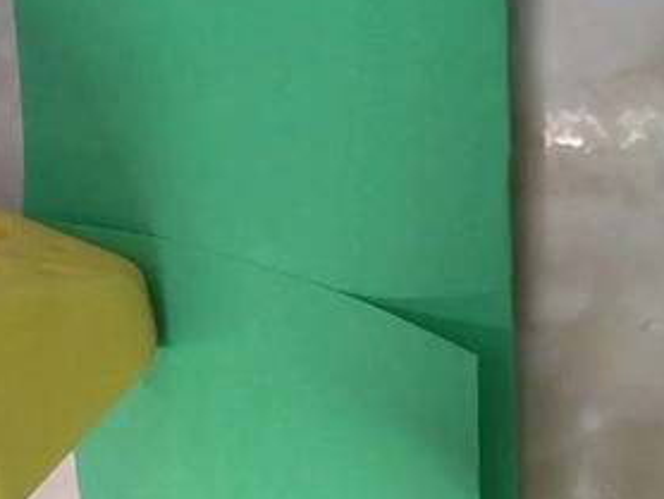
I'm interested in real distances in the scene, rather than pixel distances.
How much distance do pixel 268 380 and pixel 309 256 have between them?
2.1cm

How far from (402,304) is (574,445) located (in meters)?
0.026

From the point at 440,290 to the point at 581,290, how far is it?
0.017 meters

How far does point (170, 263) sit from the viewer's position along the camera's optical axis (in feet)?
0.465

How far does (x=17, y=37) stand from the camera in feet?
0.519

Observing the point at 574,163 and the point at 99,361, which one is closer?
the point at 574,163

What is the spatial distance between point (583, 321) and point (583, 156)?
1.7 centimetres

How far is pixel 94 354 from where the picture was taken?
125mm

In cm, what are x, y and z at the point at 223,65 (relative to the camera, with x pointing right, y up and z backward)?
(-1.5, 2.5, -12.7)

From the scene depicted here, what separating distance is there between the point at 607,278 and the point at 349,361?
0.037 metres

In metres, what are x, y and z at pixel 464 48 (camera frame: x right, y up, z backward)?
(0.014, 0.021, -0.103)

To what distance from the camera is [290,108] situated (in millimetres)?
121

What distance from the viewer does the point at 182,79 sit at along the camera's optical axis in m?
0.133

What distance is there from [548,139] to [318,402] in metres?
0.048

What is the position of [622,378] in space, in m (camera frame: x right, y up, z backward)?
(0.029, -0.013, -0.098)

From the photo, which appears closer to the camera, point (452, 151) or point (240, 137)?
point (452, 151)

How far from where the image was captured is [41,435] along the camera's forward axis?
0.377 ft

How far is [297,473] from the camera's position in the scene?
0.131 metres

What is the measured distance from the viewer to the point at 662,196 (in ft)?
0.303

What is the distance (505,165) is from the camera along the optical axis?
10.2 cm

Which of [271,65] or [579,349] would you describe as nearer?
[579,349]
